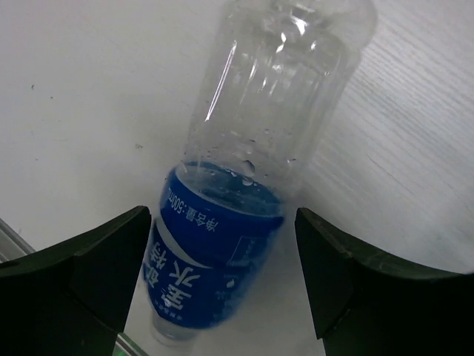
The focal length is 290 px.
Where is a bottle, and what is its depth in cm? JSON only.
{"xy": [285, 57], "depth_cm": 16.0}
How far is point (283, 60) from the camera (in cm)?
16.1
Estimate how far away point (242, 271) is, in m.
0.137
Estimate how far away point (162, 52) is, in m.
0.177
